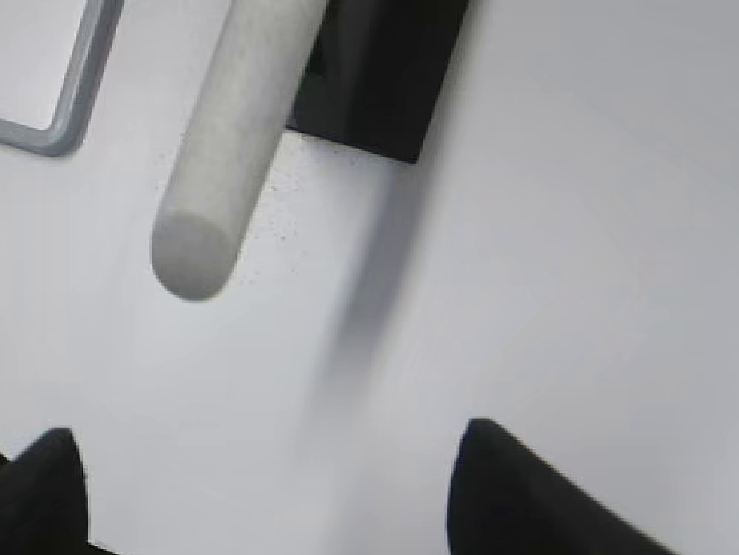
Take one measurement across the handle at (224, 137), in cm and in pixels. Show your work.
Actual span ≈ 1.8 cm
Opposite edges: (190, 125), (272, 155)
Span in the image = √((272 - 190)² + (155 - 125)²) = 87 px
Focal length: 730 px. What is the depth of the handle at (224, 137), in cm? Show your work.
Depth = focal length · actual span / span in the image = 730 · 1.8 / 87 = 15.1 cm
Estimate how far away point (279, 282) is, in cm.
29.4
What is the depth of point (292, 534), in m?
0.294
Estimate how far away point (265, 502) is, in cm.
29.5
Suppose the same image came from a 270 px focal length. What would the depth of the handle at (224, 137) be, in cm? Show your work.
Depth = focal length · actual span / span in the image = 270 · 1.8 / 87 = 5.6 cm
